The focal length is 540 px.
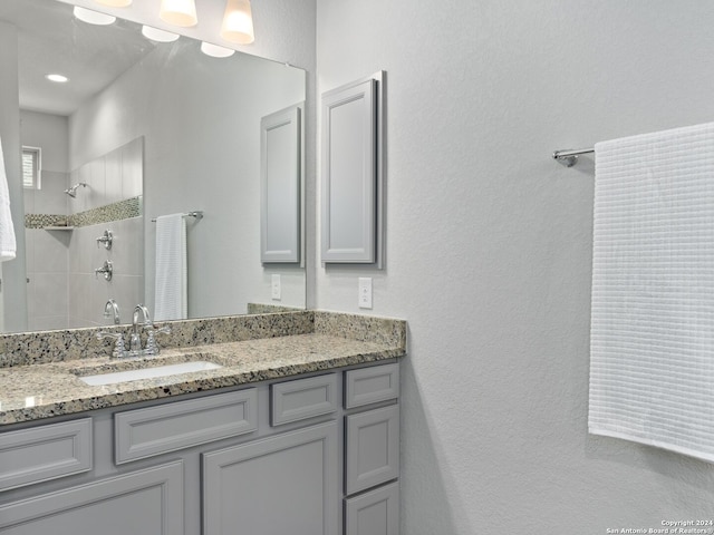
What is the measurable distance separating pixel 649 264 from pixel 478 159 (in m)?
0.65

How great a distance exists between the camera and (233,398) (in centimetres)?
152

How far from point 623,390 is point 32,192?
1797 millimetres

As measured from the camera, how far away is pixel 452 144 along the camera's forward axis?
1814mm

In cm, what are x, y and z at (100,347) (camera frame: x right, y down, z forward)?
(-85, 26, 177)

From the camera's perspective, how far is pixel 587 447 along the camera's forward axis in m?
1.49

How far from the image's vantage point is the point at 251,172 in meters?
2.16

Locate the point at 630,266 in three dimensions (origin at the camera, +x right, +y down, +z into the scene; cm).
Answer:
(67, 0, 131)

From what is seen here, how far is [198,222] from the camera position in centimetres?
204

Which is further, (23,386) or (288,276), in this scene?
(288,276)

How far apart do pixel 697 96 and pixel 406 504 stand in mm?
1598

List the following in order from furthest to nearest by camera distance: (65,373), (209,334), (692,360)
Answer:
1. (209,334)
2. (65,373)
3. (692,360)

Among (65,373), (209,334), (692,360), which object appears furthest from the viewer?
(209,334)

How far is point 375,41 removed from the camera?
208cm

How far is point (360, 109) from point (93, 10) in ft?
3.19

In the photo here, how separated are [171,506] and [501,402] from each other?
1.00 metres

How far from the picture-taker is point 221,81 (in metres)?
2.07

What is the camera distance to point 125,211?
1864 millimetres

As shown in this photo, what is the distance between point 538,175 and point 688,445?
0.80 m

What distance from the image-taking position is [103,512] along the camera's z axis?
1298 mm

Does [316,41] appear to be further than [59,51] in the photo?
Yes

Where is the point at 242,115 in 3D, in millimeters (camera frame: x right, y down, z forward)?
(-455, -606, 2131)
